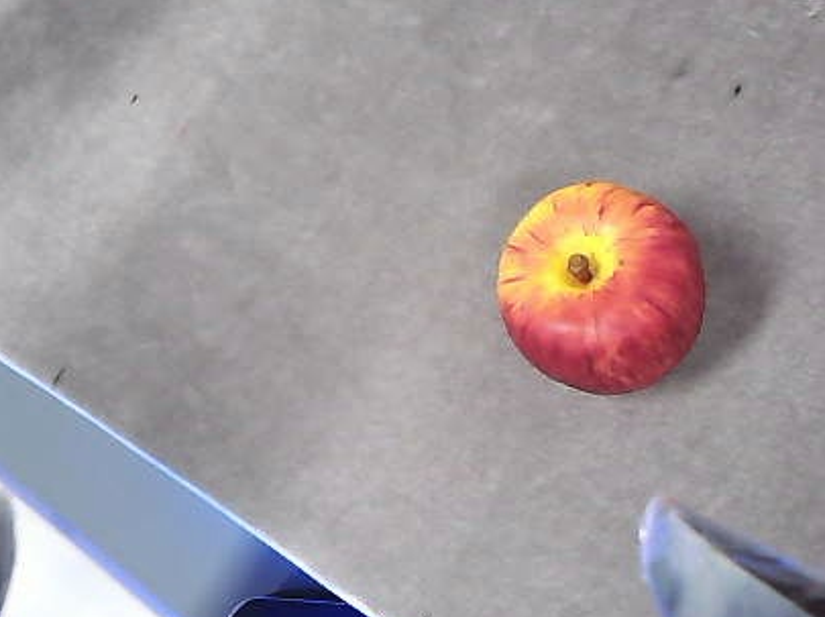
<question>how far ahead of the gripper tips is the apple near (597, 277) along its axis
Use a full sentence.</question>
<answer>Along the gripper's pointing direction, the apple near (597, 277) lies ahead of the fingertips by 0.179 m.</answer>
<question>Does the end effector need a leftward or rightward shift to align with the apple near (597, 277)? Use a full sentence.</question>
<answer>The side of the gripper that the apple near (597, 277) is on is the right.</answer>
